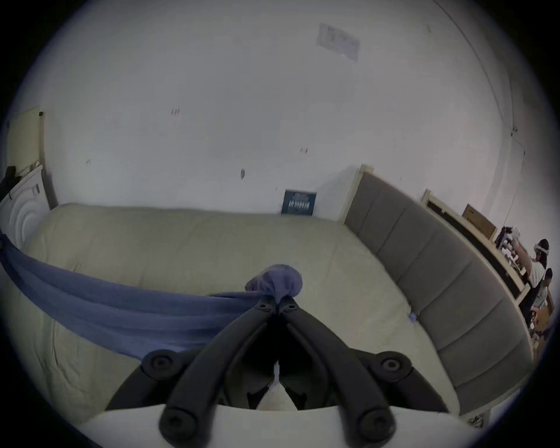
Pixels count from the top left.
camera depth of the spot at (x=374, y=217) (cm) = 64.8
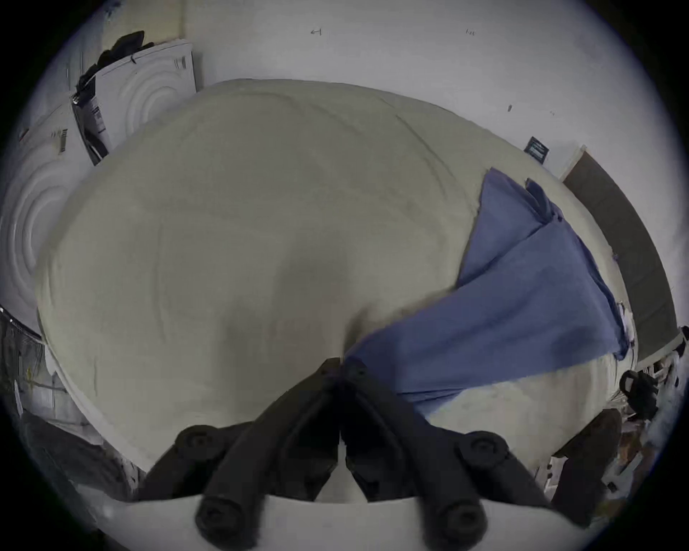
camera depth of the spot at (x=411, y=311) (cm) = 14.0
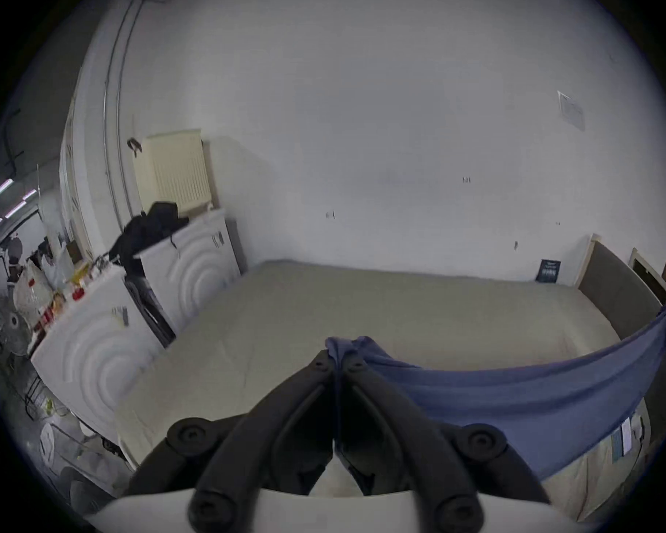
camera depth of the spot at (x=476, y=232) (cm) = 82.5
